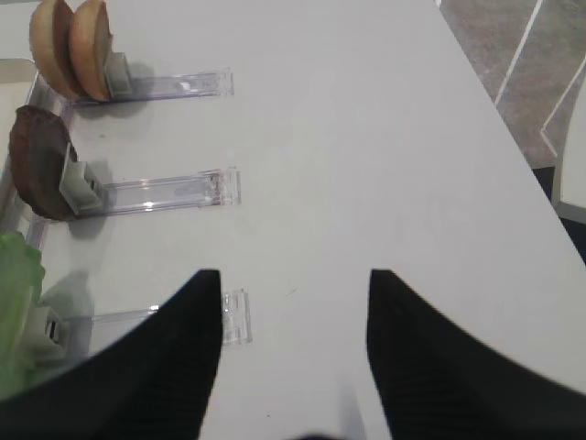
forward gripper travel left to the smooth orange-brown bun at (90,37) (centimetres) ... 33
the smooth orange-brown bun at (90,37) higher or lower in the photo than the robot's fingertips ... higher
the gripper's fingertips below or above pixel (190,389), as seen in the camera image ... above
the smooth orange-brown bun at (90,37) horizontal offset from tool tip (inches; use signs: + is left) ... 7
